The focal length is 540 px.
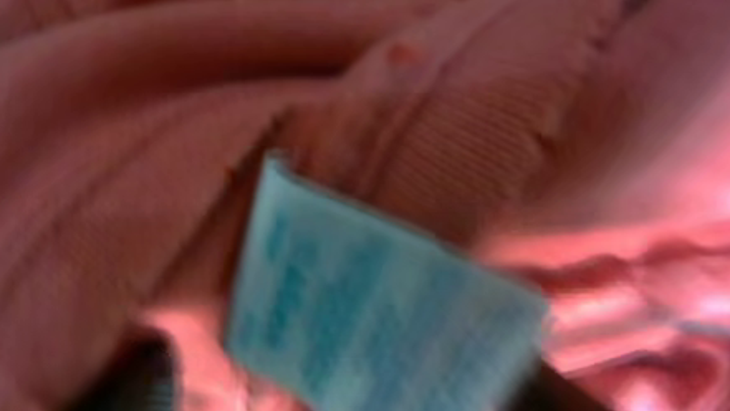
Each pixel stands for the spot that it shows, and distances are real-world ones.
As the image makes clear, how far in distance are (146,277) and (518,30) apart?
65 millimetres

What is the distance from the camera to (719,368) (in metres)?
0.13

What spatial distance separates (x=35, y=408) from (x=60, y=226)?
1.03 inches

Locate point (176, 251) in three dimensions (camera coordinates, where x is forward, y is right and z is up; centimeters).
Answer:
(7.2, -2.6, -0.6)

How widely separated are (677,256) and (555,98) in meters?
0.06

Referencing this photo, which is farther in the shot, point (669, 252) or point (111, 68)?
point (669, 252)

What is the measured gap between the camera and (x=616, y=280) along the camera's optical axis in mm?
114

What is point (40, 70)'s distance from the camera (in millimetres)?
79

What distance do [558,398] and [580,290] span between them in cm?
4.4

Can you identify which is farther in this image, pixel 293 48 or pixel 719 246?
pixel 719 246

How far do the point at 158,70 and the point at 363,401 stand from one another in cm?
5.9

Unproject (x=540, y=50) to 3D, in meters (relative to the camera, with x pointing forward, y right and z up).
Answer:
(0.080, 0.026, 0.023)

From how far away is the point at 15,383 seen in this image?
0.244ft

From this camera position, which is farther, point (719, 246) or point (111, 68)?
point (719, 246)

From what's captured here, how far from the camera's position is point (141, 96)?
0.08 meters

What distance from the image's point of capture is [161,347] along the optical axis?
0.08 m

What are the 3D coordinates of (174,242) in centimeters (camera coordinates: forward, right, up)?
(7.2, -2.6, -0.5)

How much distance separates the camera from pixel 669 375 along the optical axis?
129 millimetres

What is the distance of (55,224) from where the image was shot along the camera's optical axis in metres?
0.07

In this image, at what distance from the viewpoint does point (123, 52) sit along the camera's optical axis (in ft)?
0.27

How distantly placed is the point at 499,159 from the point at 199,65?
0.162ft
